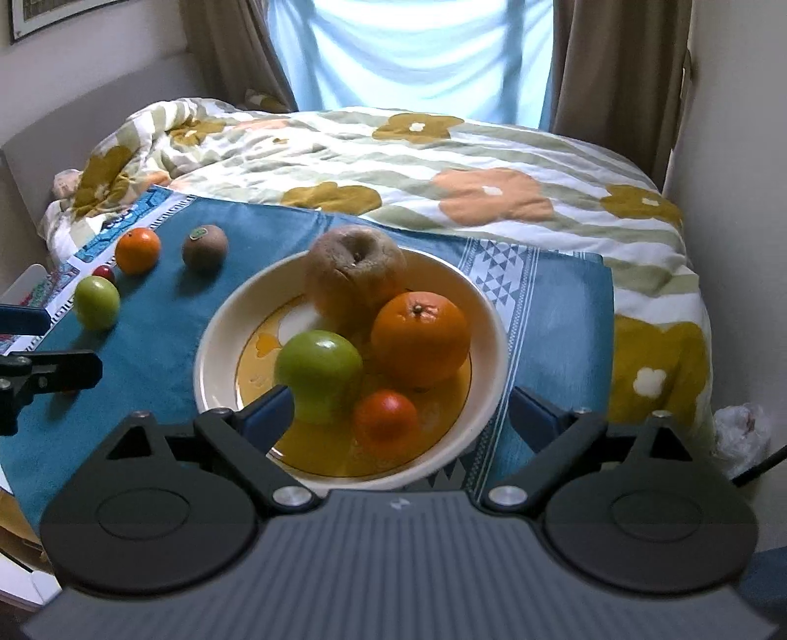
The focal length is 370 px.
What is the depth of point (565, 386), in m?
0.22
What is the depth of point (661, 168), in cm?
102.2
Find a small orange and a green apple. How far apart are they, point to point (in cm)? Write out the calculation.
Small orange: pixel (137, 249), depth ≈ 32.4 cm
Green apple: pixel (320, 365), depth ≈ 19.1 cm
Difference across the image ≈ 25.8 cm
Depth difference = 32.4 − 19.1 = 13.3 cm
Total distance = √(difference across the image² + depth difference²) = √(25.8² + 13.3²) = 29.0 cm
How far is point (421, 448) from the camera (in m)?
0.20
